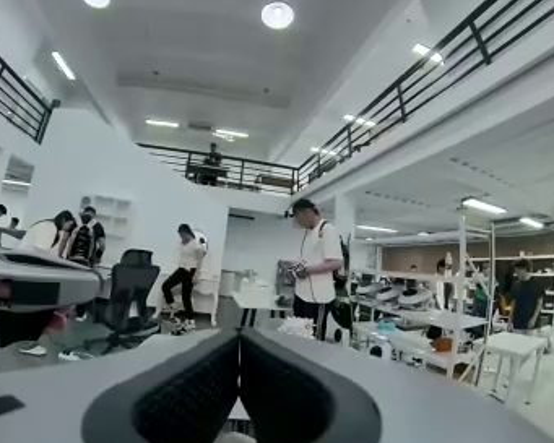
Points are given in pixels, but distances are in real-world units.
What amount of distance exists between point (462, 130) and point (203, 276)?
3972 mm

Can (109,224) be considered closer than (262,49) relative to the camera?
Yes

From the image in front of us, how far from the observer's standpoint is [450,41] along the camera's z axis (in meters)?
2.066

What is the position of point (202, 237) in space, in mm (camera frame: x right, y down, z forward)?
(-1316, 297, 4185)

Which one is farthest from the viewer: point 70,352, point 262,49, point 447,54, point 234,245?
point 234,245

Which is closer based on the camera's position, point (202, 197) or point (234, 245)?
point (202, 197)

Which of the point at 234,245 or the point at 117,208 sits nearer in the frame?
the point at 117,208

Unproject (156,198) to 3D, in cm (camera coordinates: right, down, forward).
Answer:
(-206.8, -38.5, 389.1)

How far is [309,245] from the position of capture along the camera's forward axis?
7.195 ft

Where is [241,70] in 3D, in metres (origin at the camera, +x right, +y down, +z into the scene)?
(-0.853, -3.921, 5.644)

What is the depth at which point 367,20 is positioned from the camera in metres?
3.270

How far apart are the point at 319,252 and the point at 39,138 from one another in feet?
17.584

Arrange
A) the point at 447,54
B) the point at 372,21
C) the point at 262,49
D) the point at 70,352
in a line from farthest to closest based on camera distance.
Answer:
the point at 262,49
the point at 372,21
the point at 447,54
the point at 70,352

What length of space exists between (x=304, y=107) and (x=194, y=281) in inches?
196.08

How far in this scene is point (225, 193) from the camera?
18.457 ft

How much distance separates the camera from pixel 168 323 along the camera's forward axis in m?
3.235

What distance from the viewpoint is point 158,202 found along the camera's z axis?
390.1 cm

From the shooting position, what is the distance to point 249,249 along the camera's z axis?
22.020 feet

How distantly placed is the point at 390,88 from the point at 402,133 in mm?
1022

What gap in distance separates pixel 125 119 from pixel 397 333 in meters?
9.393

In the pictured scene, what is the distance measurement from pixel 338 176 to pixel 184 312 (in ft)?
11.285

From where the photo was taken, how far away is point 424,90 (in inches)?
100.03

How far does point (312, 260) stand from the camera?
2.133 metres
